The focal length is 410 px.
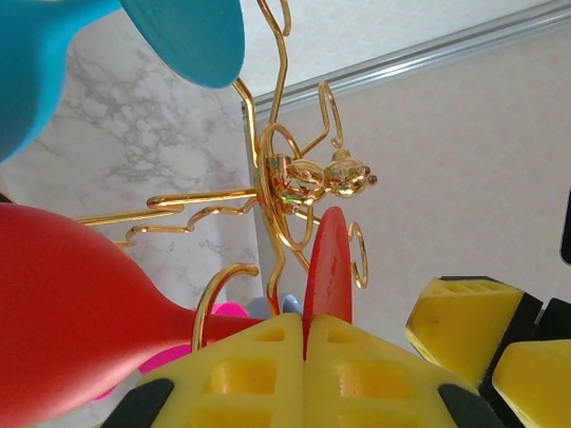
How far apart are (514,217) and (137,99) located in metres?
0.646

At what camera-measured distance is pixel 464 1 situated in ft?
2.201

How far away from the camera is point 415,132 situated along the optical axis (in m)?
0.798

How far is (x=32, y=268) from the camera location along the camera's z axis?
129 millimetres

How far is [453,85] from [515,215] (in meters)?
0.273

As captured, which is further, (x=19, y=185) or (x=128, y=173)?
(x=128, y=173)

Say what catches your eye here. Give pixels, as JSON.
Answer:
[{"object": "red wine glass", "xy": [56, 316]}]

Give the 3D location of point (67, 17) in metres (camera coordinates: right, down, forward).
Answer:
(-0.073, -0.066, 0.140)

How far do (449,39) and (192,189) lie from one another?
21.75 inches

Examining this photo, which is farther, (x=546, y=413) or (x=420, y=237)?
(x=420, y=237)

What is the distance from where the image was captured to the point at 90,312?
129 millimetres

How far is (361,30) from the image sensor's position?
71.7cm

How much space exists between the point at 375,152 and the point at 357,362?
30.96 inches

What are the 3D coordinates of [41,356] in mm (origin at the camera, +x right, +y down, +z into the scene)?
(-71, 42, 123)

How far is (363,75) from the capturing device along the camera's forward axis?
82.9 cm

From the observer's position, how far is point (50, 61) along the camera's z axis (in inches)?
5.98

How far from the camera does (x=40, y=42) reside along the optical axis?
0.147 m

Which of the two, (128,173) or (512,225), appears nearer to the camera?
(128,173)
